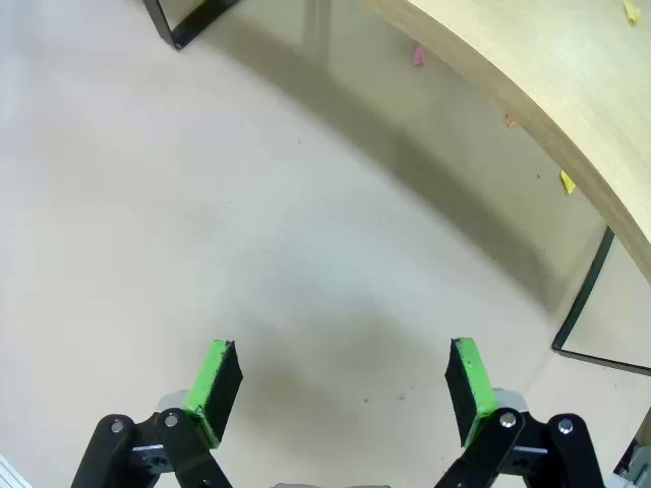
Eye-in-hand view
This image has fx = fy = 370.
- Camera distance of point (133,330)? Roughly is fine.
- 23 centimeters from the camera.
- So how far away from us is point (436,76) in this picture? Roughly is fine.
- About 26 centimeters.
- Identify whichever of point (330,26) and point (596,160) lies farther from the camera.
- I'd go with point (330,26).
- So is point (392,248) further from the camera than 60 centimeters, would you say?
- No
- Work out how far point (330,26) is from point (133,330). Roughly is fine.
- It's about 28 centimeters.
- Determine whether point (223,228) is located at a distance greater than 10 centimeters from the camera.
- Yes
